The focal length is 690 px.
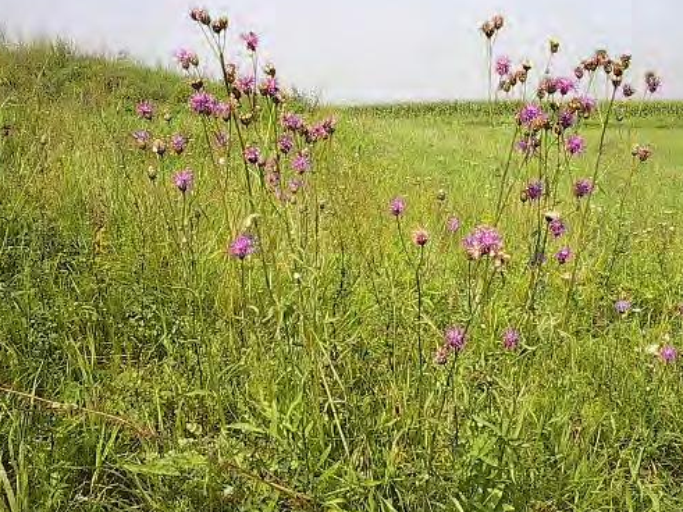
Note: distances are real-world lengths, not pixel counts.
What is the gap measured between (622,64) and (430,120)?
12.2 meters

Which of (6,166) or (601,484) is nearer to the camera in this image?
(601,484)

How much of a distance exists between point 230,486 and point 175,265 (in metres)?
1.24

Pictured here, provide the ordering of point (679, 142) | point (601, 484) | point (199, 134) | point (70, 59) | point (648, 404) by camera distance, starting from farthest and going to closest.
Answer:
point (679, 142), point (70, 59), point (199, 134), point (648, 404), point (601, 484)

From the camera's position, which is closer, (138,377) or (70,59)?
(138,377)

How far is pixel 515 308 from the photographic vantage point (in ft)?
8.78

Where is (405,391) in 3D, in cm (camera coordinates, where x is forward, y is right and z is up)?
(176, 16, -35)

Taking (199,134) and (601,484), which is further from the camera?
(199,134)

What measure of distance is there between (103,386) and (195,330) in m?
0.32

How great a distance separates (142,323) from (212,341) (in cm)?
30

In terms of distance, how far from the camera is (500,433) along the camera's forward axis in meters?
1.44

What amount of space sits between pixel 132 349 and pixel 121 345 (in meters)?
0.04

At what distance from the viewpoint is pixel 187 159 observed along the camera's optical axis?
5.50m

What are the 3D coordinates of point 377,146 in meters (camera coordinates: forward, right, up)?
(7.55, 0.40, 1.21)

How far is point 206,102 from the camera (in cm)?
202

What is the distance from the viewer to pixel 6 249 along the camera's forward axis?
8.28 feet

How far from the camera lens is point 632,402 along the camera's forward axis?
6.76ft

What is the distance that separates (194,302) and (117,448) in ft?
2.32

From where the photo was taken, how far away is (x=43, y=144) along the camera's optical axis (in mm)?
3493

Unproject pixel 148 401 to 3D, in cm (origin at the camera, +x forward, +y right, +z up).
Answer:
(199, -55, -41)

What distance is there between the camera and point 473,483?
59.0 inches

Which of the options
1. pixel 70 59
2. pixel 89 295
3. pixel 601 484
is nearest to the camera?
pixel 601 484

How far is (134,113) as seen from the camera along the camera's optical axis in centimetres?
716
